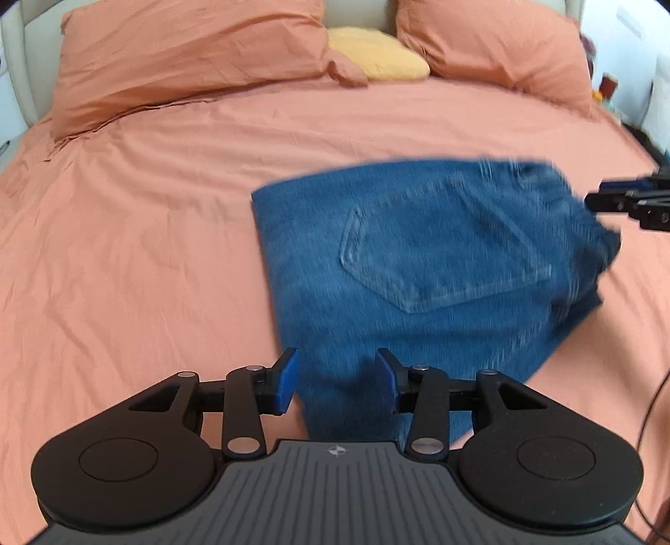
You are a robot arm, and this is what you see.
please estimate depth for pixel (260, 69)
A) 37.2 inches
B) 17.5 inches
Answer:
B)
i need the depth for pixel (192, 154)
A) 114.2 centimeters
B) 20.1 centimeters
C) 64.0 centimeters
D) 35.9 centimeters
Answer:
D)
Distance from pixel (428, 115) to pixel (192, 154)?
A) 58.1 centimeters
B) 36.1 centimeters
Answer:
B)
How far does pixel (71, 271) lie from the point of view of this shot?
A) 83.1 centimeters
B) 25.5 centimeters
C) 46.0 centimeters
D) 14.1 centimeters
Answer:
B)
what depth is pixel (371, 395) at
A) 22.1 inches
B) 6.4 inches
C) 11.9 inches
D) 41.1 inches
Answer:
B)
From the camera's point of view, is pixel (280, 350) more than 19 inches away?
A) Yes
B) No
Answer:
B)
